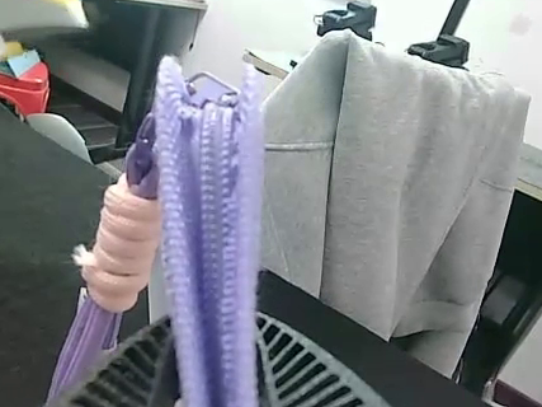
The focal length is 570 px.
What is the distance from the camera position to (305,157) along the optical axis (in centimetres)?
56.1

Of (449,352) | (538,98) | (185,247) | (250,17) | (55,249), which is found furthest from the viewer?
(250,17)

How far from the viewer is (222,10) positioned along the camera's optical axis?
2.177 meters

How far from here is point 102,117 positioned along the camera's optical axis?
8.449ft

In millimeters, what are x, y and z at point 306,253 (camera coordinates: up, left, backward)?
(-51, -36, -586)

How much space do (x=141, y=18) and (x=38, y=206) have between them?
6.272ft

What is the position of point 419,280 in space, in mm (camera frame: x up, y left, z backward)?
(-94, -181, -703)

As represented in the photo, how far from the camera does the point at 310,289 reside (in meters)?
0.596

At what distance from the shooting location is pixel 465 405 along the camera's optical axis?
1.615 feet

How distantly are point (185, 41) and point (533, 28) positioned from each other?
128.3 centimetres

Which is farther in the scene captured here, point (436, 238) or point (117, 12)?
point (117, 12)

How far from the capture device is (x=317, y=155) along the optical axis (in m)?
0.561

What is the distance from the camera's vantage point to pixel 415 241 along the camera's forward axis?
0.657 meters

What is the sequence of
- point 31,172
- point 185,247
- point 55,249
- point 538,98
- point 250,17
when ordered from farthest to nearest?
point 250,17
point 538,98
point 31,172
point 55,249
point 185,247

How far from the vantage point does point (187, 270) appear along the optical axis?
11.2 centimetres

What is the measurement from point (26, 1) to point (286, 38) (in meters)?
1.920

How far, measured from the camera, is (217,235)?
0.369ft

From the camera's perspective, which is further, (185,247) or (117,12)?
(117,12)

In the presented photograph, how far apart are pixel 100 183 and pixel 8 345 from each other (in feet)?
0.902

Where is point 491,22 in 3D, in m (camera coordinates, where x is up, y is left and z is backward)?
(0.488, -0.596, -1.587)

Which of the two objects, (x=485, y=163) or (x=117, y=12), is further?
(x=117, y=12)

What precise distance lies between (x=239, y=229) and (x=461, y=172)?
0.588m

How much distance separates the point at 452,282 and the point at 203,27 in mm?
1752
